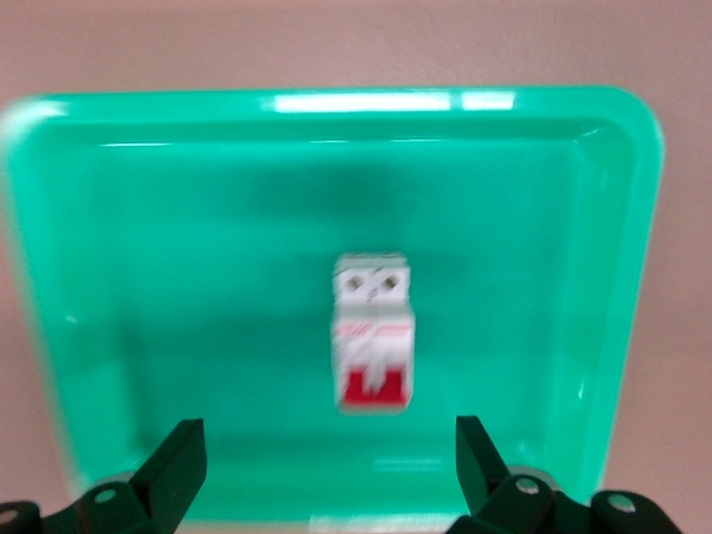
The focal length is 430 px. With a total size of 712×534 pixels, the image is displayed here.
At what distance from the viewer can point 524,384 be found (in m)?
0.28

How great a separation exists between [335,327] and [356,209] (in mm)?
80

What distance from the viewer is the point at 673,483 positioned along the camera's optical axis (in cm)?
30.6

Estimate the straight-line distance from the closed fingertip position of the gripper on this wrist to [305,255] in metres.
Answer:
0.12

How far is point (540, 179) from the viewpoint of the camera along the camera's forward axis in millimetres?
243

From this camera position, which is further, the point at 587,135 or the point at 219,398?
the point at 219,398

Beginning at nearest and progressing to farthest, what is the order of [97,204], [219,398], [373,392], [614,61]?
[373,392], [614,61], [97,204], [219,398]

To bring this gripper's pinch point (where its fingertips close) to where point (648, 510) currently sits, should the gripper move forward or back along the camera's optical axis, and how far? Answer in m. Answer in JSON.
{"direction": "back", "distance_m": 0.071}

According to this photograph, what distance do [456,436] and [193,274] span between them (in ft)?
0.61

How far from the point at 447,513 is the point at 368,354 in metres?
0.16

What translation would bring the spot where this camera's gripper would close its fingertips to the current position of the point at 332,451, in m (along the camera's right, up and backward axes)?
(-0.008, -0.067, -0.134)

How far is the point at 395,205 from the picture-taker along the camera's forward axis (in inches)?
9.78

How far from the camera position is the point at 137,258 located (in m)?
0.26

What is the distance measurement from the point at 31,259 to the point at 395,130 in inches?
8.29

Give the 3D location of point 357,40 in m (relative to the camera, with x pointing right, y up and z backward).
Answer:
(0.000, 0.120, -0.225)

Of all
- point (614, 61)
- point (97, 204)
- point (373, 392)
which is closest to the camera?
point (373, 392)

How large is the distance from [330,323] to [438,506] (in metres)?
0.14

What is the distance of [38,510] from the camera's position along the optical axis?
102 millimetres

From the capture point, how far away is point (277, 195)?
24.8cm

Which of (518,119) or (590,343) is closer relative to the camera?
(518,119)

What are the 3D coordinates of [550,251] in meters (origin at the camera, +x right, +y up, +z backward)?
(0.114, 0.010, -0.255)

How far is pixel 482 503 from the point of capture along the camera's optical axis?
0.11 metres

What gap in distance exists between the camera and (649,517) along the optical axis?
91mm

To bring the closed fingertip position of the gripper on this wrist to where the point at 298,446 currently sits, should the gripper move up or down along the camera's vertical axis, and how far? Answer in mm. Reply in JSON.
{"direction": "down", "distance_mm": 64}

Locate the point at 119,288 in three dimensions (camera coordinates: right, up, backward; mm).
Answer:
(-148, -12, -265)

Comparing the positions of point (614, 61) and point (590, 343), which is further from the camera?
point (590, 343)

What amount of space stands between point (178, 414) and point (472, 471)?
0.756 ft
